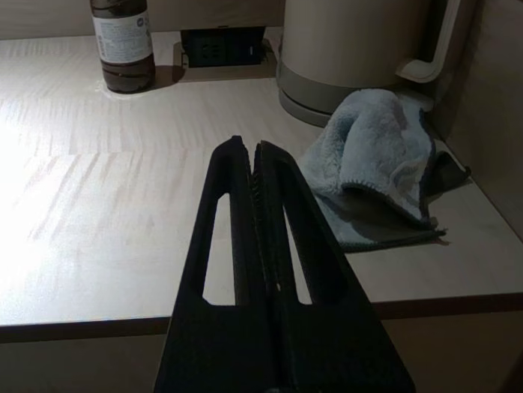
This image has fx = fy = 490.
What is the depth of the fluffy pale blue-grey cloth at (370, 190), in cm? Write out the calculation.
Actual size ≈ 12.7 cm
Endpoints: (359, 90), (377, 248)
Apparent size = √((377 - 359)² + (248 - 90)²) = 159 px
Distance from the camera = focal length · actual size / apparent size = 490 · 12.7 / 159 = 39.1 cm
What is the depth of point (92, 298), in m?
0.345
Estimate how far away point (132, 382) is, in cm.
36.5
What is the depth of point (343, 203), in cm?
38.9
